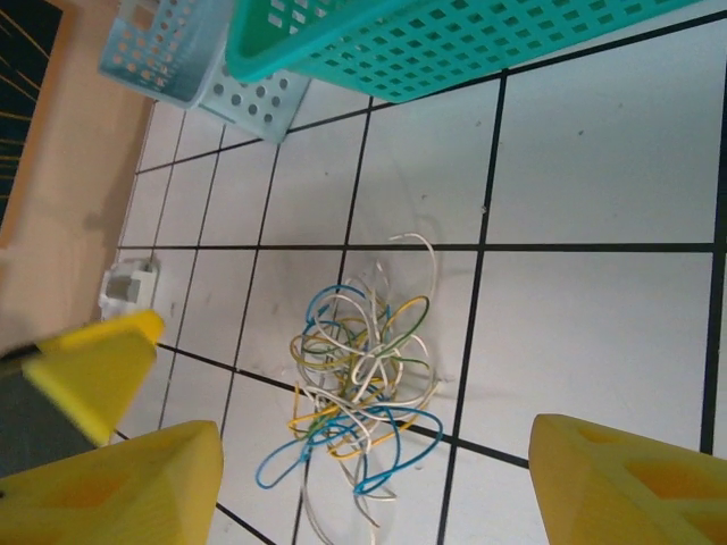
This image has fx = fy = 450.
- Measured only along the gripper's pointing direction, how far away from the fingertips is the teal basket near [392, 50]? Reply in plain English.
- Close to 17.8 centimetres.
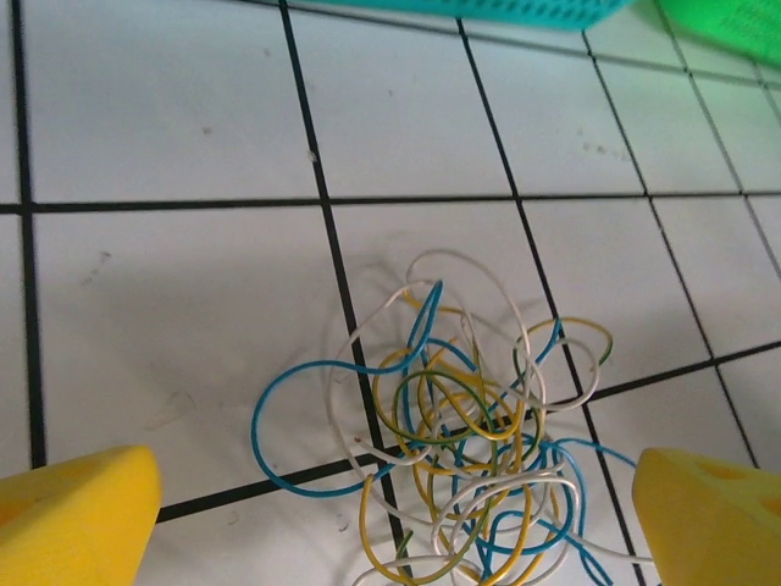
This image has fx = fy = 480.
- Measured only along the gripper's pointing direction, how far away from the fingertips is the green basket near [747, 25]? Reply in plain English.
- Close to 31.1 centimetres.
